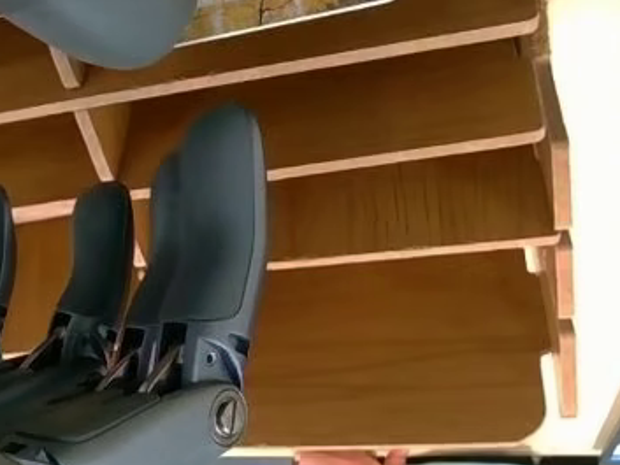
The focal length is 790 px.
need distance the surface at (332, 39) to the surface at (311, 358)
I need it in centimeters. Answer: 10.3 cm.
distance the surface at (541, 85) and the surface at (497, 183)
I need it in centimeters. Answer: 2.6 cm.
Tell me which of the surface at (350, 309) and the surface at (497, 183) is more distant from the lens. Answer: The surface at (350, 309).
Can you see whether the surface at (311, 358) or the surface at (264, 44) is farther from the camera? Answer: The surface at (311, 358).
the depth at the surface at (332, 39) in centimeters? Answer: 16.2 cm.
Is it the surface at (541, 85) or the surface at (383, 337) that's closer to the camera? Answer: The surface at (541, 85).
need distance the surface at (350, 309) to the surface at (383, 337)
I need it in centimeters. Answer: 1.4 cm.
